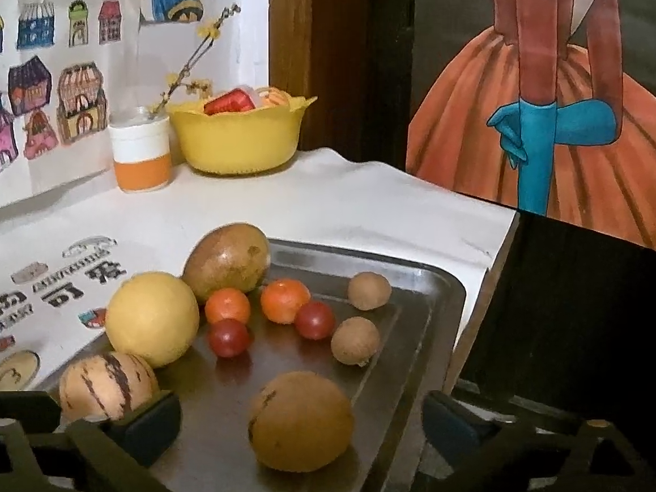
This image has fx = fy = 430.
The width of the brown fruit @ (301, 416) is 44 millimetres.
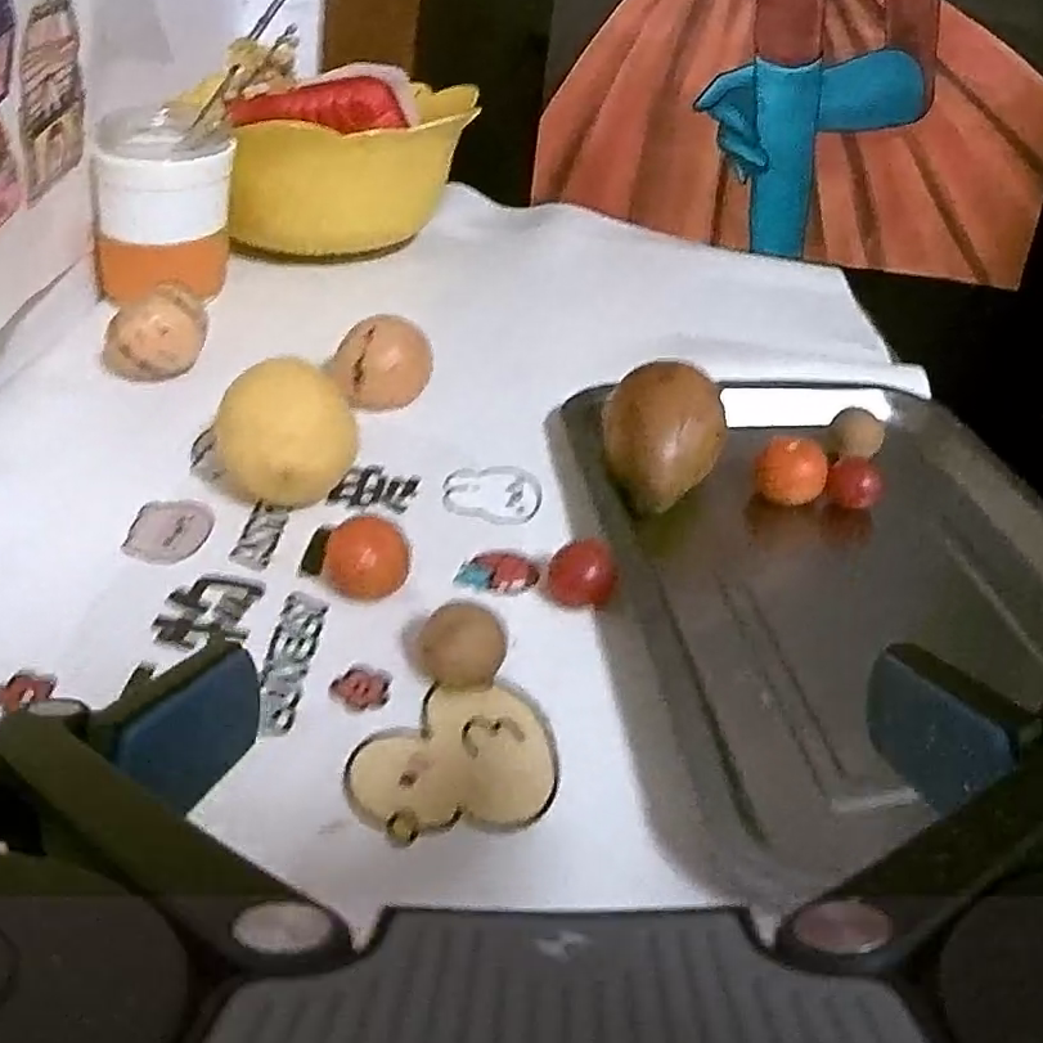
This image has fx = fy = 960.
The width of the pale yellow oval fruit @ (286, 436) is 55 millimetres.
